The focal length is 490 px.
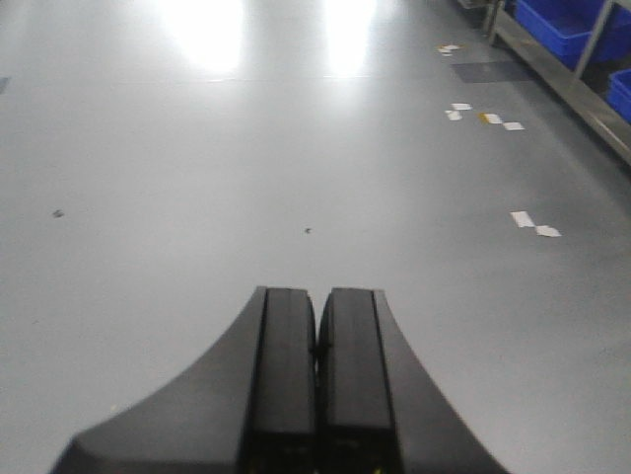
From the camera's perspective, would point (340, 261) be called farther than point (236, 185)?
No

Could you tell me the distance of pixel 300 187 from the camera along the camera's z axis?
159.6 centimetres

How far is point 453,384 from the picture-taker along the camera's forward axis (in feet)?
3.772

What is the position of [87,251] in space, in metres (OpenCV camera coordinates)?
(-0.605, 0.102, 1.366)

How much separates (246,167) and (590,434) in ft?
3.907

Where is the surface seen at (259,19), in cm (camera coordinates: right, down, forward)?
(-22.3, -97.5, 244.6)

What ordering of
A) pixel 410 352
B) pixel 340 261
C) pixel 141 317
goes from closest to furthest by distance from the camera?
pixel 410 352 < pixel 141 317 < pixel 340 261

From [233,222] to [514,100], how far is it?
1.308 meters

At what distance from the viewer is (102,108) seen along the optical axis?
6.045ft

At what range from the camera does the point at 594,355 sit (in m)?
1.215

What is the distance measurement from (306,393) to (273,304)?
28 millimetres

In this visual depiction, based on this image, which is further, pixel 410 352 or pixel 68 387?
pixel 68 387

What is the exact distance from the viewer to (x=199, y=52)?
2.175 m

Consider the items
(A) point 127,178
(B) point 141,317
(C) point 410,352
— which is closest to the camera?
(C) point 410,352

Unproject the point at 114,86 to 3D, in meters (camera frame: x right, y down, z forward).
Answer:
(-0.753, -0.509, 1.949)

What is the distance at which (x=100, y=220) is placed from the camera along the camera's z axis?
56.92 inches

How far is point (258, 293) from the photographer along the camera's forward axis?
0.112 meters

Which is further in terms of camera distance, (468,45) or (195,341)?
(468,45)

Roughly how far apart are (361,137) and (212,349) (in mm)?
1750

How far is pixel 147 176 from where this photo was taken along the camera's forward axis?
1.595m

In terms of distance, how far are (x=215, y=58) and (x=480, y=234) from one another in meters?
1.357

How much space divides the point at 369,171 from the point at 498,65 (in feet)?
3.290

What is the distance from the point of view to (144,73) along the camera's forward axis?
2.035m
